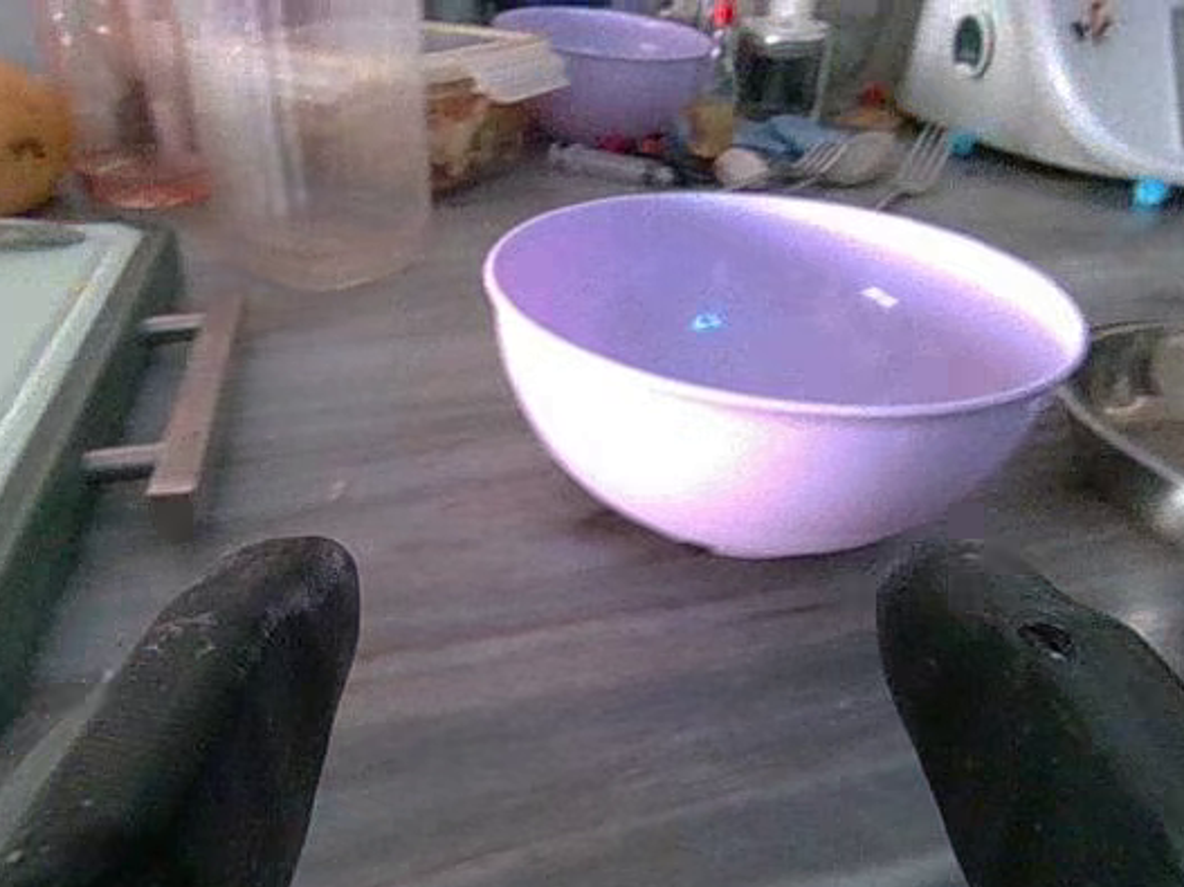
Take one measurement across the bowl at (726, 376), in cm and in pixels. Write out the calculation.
Physical size ≈ 11.5 cm
Endpoints: (506, 376), (1068, 376)
Size in the image = 1068 - 506 = 562 px
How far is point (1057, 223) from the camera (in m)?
0.490
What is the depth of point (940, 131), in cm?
62.9
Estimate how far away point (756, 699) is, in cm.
18.8
